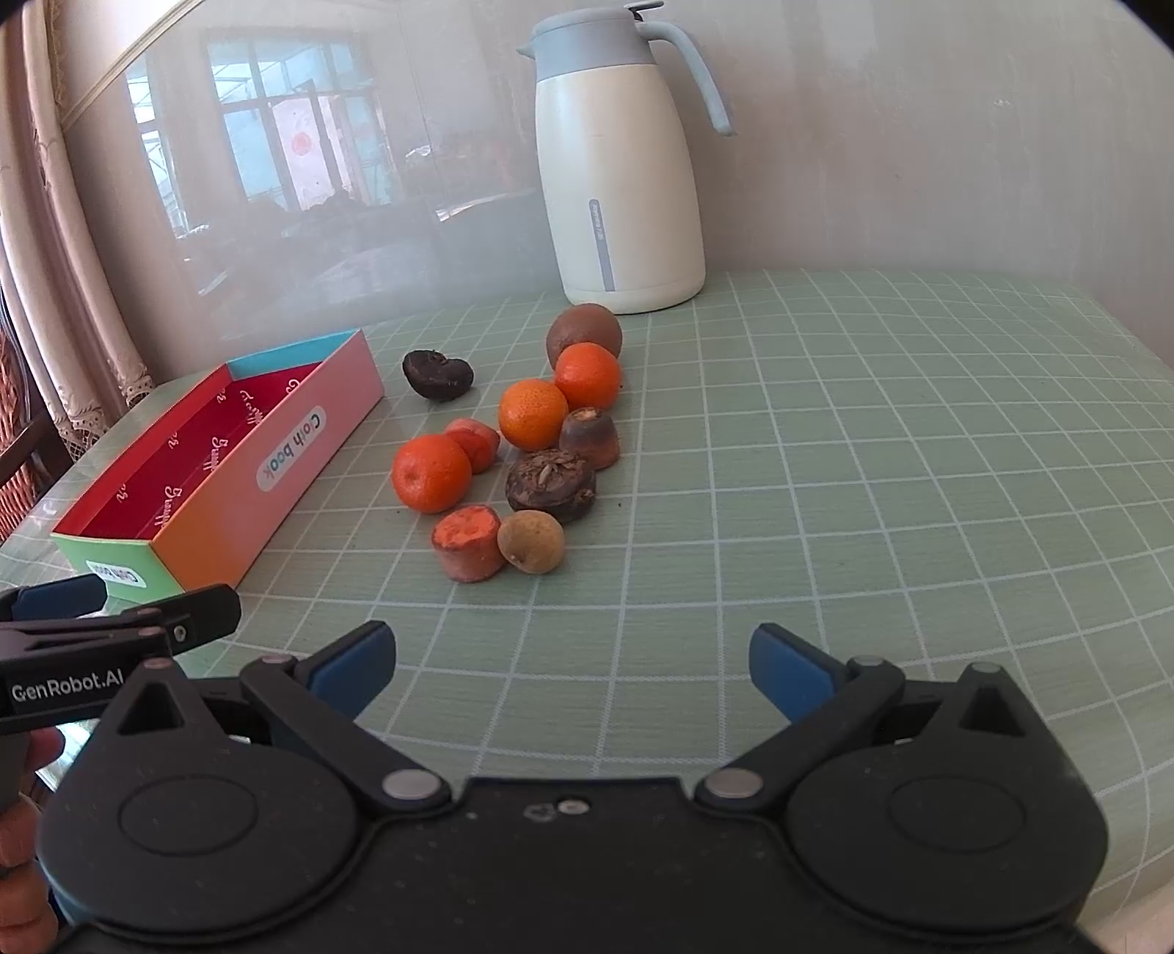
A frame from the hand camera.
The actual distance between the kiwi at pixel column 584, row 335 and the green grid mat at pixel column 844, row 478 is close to 17 centimeters.
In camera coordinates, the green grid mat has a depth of 23 centimeters.
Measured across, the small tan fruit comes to 3 centimeters.
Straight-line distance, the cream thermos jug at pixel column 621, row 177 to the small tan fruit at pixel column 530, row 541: 30 centimeters.
